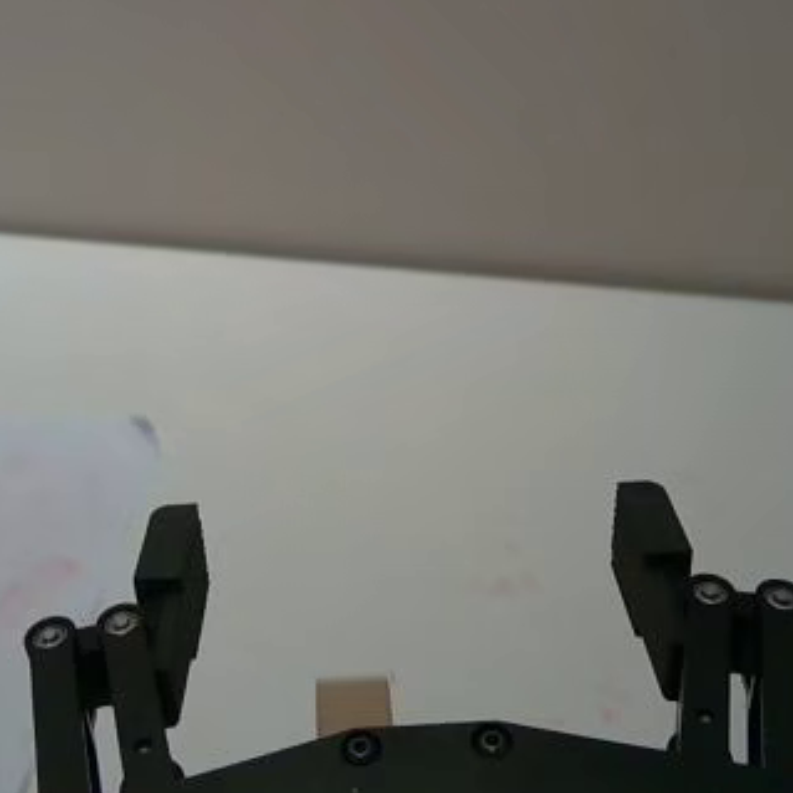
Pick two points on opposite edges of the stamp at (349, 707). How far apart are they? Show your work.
Physical span ≈ 2.1 cm
Endpoints: (316, 707), (391, 707)
Span in the image = 391 − 316 = 75 px
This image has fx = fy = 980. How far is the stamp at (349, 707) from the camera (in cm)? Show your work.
Distance = focal length × physical span / span in the image = 980 × 2.1 / 75 = 27.4 cm
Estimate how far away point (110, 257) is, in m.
0.486
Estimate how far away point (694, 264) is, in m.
0.453
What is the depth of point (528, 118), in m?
0.425
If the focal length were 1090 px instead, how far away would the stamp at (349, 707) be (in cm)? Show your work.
Distance = focal length × physical span / span in the image = 1090 × 2.1 / 75 = 30.5 cm
